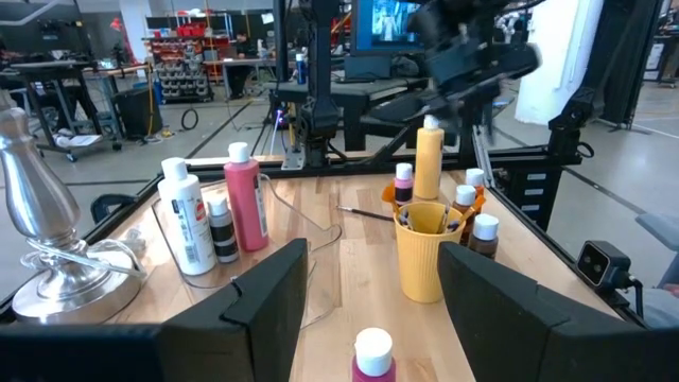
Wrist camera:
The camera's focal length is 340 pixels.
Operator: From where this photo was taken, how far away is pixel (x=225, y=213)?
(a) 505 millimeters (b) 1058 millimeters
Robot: (a)
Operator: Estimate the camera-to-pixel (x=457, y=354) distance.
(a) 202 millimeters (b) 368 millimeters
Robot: (b)
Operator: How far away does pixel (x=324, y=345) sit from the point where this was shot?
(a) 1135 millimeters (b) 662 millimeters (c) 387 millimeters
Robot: (c)
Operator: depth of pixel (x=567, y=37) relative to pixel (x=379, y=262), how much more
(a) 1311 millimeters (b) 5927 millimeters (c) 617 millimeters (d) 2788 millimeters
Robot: (d)
